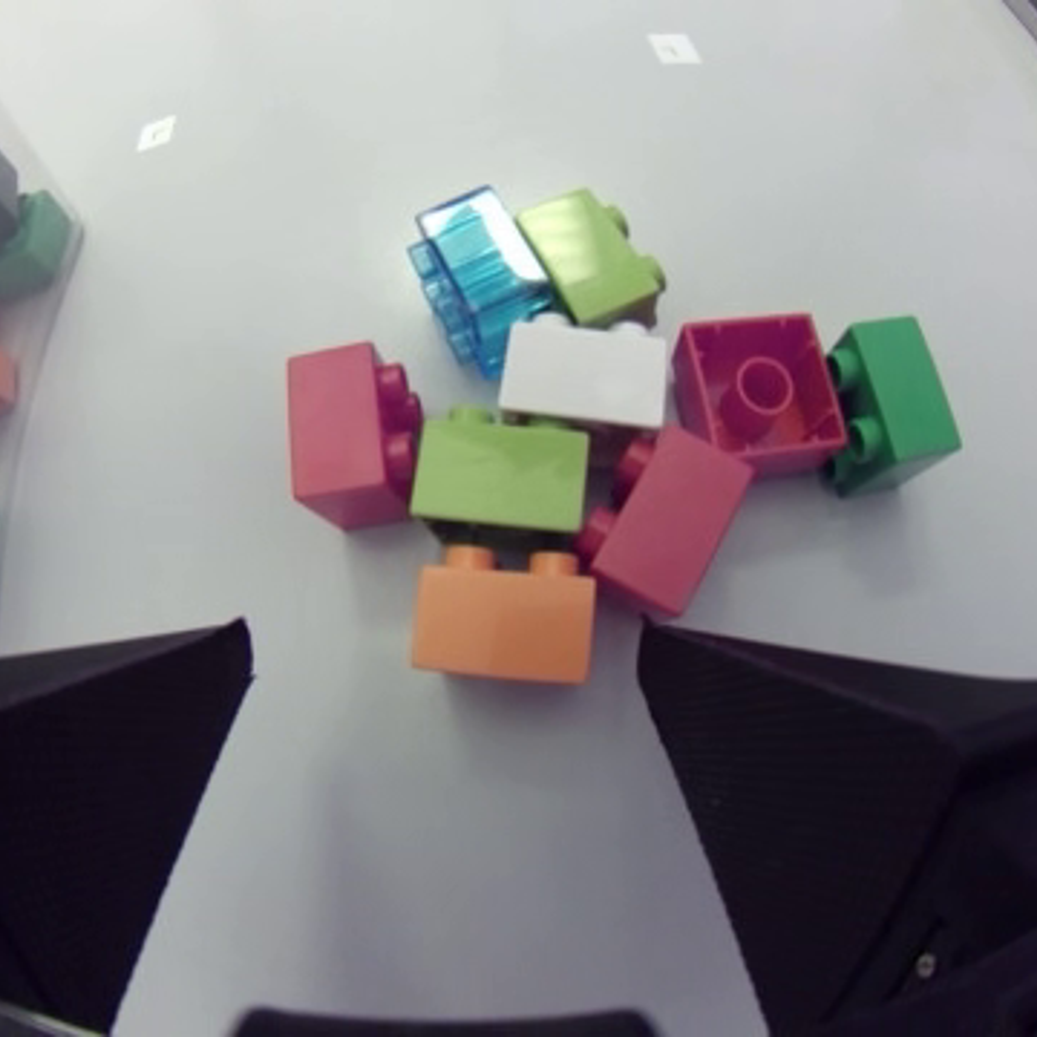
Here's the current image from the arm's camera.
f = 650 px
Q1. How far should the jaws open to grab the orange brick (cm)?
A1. About 1.9 cm.

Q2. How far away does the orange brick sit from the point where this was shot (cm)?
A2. About 11.3 cm.

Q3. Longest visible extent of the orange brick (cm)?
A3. About 3.1 cm.

